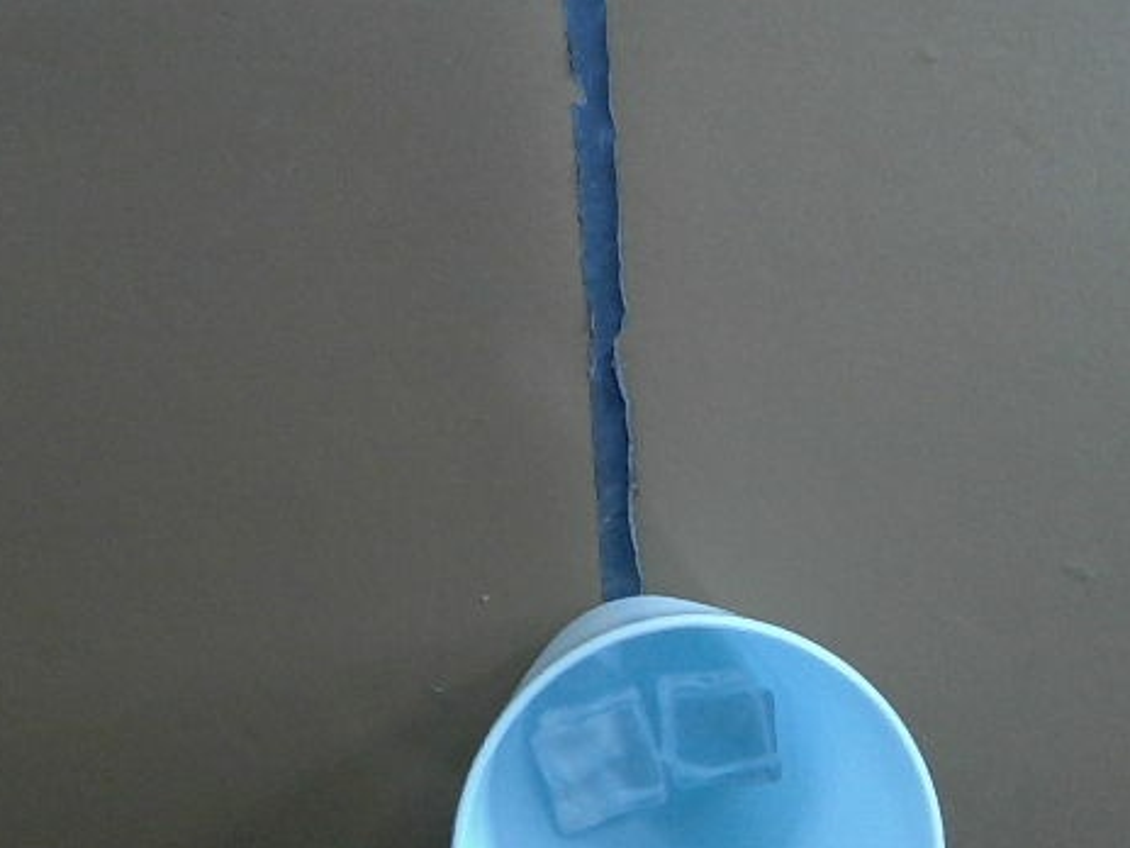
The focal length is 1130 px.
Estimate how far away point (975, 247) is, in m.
0.260
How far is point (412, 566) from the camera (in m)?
0.257
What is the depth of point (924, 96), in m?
0.260
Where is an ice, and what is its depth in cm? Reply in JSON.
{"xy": [597, 756], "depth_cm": 24.6}
